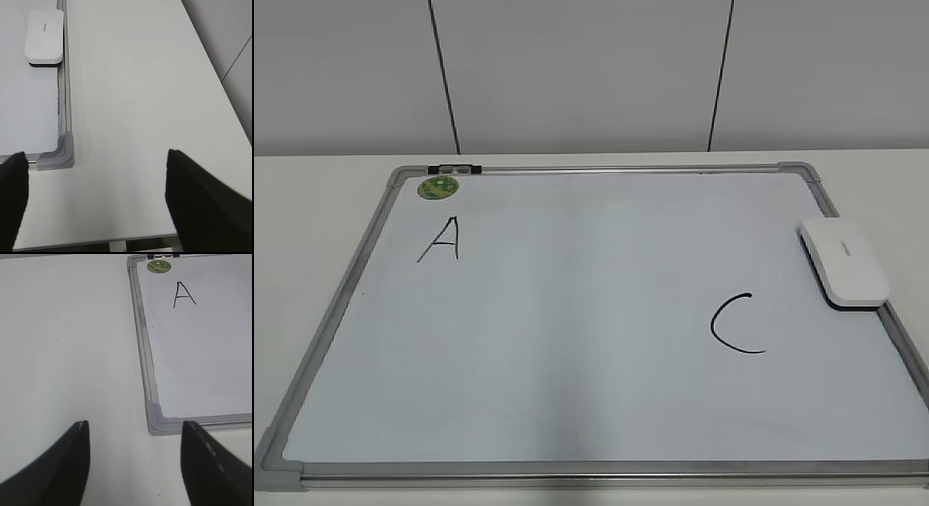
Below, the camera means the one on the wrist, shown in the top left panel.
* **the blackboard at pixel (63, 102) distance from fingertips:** 28.9 centimeters.
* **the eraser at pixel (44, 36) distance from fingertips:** 37.8 centimeters.
